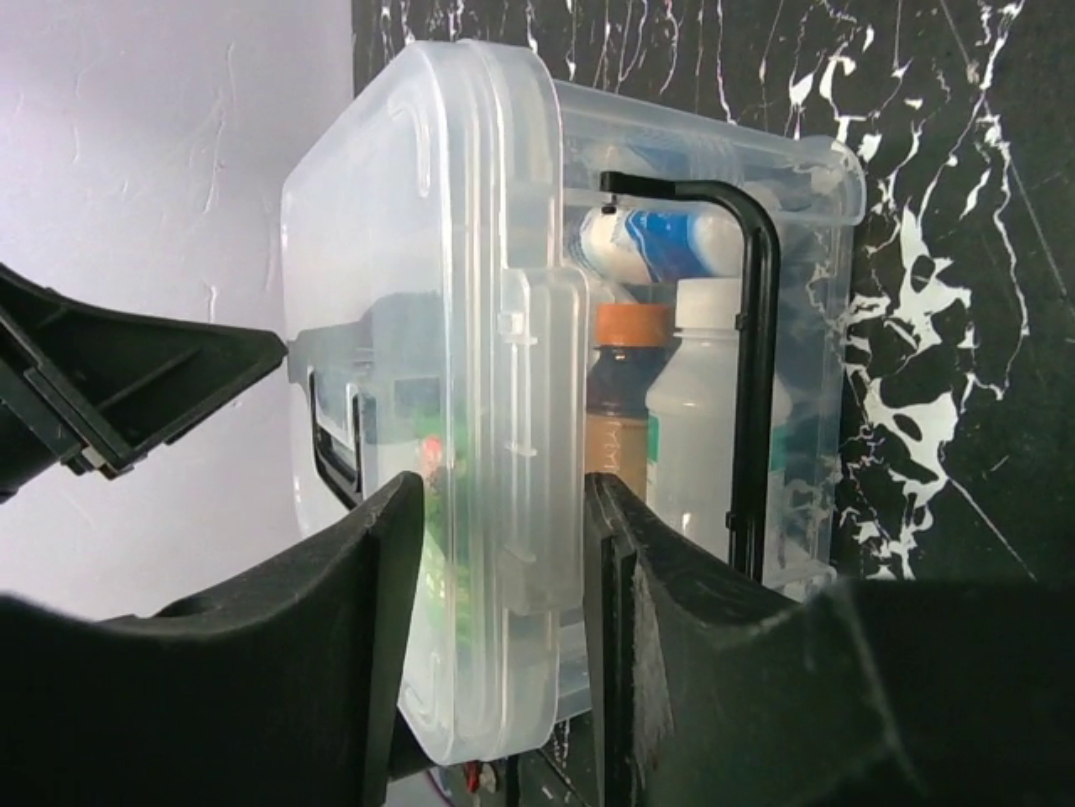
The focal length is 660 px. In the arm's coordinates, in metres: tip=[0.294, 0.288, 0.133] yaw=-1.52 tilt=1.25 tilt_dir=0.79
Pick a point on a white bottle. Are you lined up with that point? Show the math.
White bottle: at (692, 395)
Spot straight below the gripper: (728, 460)
Error right in the image ≈ -0.008 m
Error up in the image ≈ 0.016 m
Image right, in the arm's axes = (cos(yaw), sin(yaw)) = (cos(-1.52), sin(-1.52)) = (0.051, -0.999)
Image up, in the arm's axes = (-sin(yaw), cos(yaw)) = (0.999, 0.051)
Move = error right · image right + error up · image up = -0.008 · (0.051, -0.999) + 0.016 · (0.999, 0.051) = (0.016, 0.009) m
Target = tip + move = (0.294, 0.288) + (0.016, 0.009) = (0.310, 0.297) m
Distance to move = √(0.016² + 0.009²) = 0.018 m
Lined up (within 0.02 m)? 0.018 < 0.02, so yes
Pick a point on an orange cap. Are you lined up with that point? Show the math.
Orange cap: at (625, 323)
Spot straight below the gripper: (728, 460)
Error right in the image ≈ -0.024 m
Error up in the image ≈ 0.036 m
Image right, in the arm's axes = (cos(yaw), sin(yaw)) = (cos(-1.52), sin(-1.52)) = (0.051, -0.999)
Image up, in the arm's axes = (-sin(yaw), cos(yaw)) = (0.999, 0.051)
Move = error right · image right + error up · image up = -0.024 · (0.051, -0.999) + 0.036 · (0.999, 0.051) = (0.035, 0.026) m
Target = tip + move = (0.294, 0.288) + (0.035, 0.026) = (0.329, 0.314) m
Distance to move = √(0.035² + 0.026²) = 0.044 m
Lined up (within 0.02 m)? 0.044 ≥ 0.02, so no
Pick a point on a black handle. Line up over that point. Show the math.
Black handle: at (756, 327)
Spot straight below the gripper: (728, 460)
Error right in the image ≈ 0.022 m
Error up in the image ≈ 0.035 m
Image right, in the arm's axes = (cos(yaw), sin(yaw)) = (cos(-1.52), sin(-1.52)) = (0.051, -0.999)
Image up, in the arm's axes = (-sin(yaw), cos(yaw)) = (0.999, 0.051)
Move = error right · image right + error up · image up = 0.022 · (0.051, -0.999) + 0.035 · (0.999, 0.051) = (0.036, -0.020) m
Target = tip + move = (0.294, 0.288) + (0.036, -0.020) = (0.330, 0.268) m
Distance to move = √(0.036² + (-0.020)²) = 0.041 m
Already lined up (within 0.02 m)? 0.041 ≥ 0.02, so no
